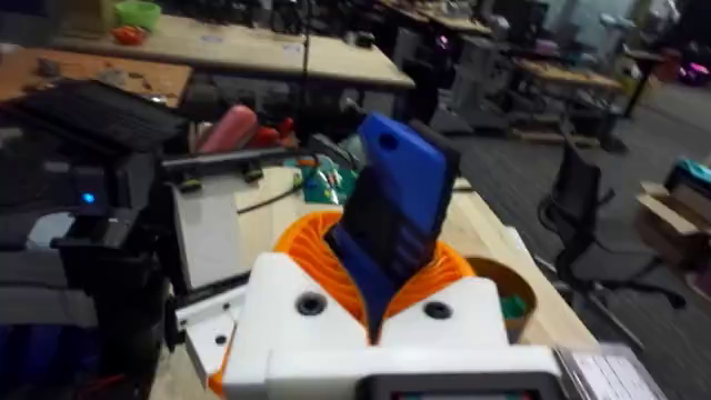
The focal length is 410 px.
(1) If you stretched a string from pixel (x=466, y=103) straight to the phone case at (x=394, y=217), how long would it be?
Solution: around 4.18 meters
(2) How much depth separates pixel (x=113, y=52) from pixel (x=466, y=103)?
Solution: around 2.17 meters
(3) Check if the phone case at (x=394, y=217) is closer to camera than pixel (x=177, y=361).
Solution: yes
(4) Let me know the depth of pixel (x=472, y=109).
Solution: around 4.12 meters
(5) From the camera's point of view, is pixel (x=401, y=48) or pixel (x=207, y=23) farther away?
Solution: pixel (x=401, y=48)
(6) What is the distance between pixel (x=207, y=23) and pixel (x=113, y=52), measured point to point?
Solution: around 0.97 meters
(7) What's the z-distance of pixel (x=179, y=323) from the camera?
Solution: around 0.37 meters
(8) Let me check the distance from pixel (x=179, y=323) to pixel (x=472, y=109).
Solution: around 4.09 meters
